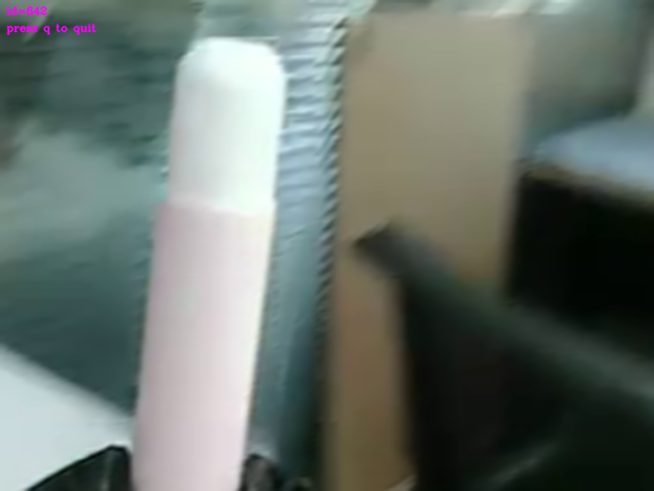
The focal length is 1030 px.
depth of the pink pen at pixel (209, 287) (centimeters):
12
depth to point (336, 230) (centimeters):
124
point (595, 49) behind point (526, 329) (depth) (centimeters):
135
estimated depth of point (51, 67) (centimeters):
94
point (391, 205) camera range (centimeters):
130
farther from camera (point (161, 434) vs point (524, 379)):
point (524, 379)
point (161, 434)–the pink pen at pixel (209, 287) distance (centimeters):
2
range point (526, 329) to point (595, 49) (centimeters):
145
